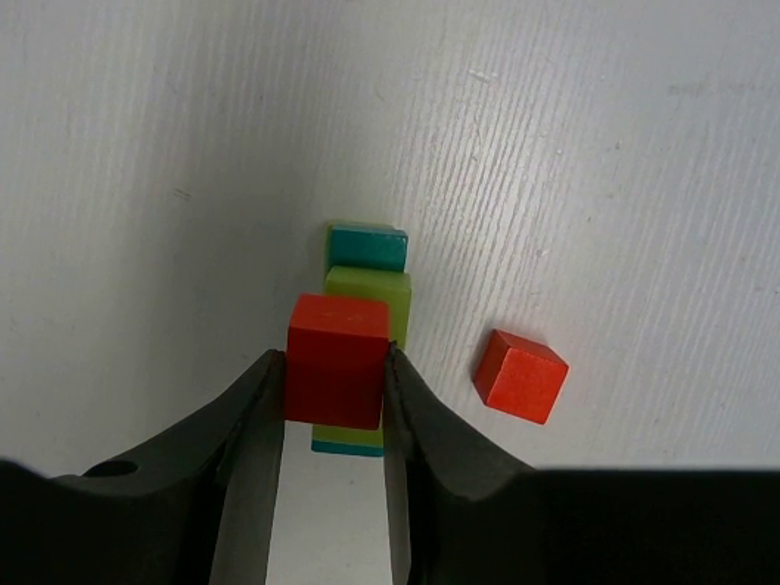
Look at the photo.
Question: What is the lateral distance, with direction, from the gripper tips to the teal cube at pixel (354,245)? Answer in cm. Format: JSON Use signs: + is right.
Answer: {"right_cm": 0.4}

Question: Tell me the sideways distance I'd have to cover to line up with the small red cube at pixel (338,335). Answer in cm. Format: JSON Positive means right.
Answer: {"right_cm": 0.1}

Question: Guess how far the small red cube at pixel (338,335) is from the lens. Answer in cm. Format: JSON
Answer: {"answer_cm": 13.9}

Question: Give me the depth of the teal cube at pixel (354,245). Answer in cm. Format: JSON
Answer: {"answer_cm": 18.3}

